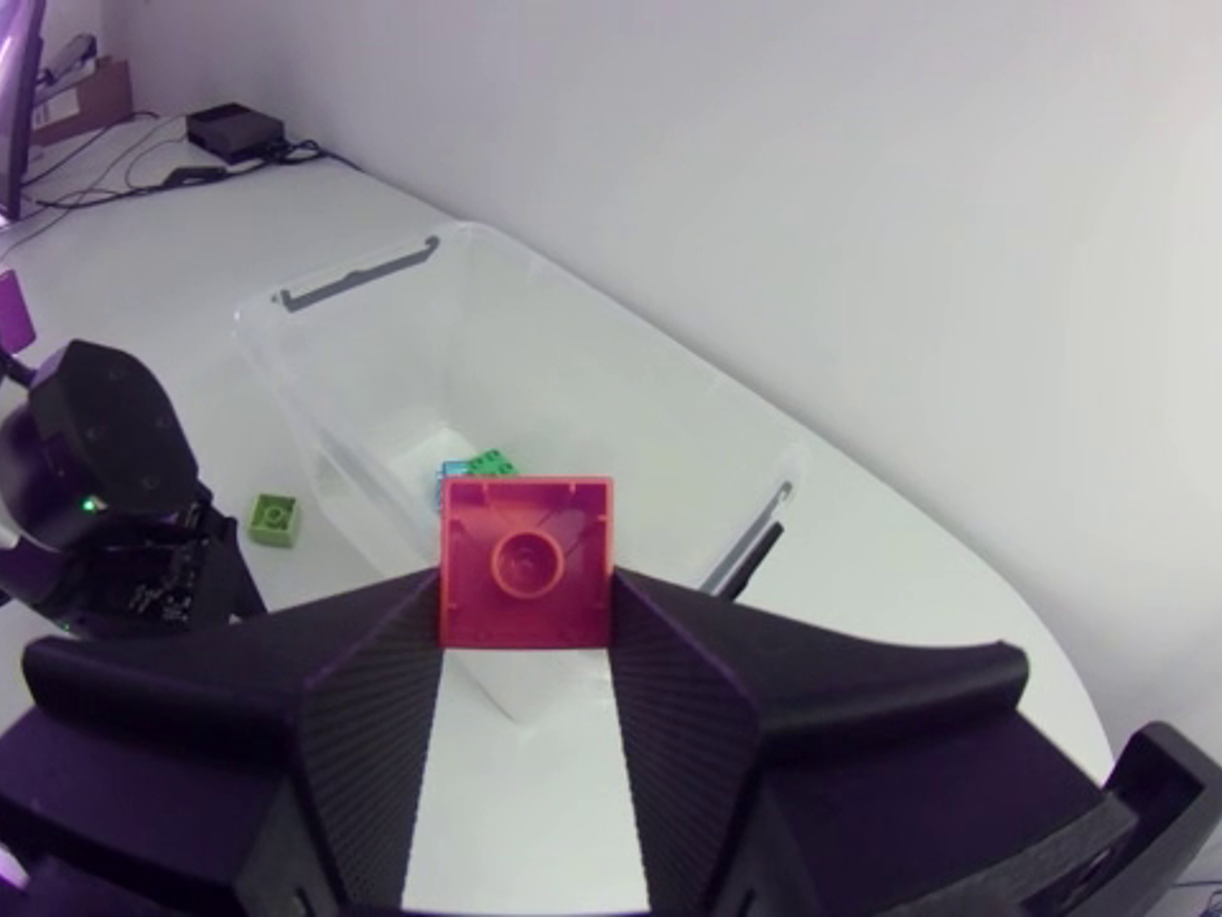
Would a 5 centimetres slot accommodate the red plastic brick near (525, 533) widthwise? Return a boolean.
true

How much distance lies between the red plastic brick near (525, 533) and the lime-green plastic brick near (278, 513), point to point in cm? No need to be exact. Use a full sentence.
Going straight from the red plastic brick near (525, 533) to the lime-green plastic brick near (278, 513) covers 34 centimetres.

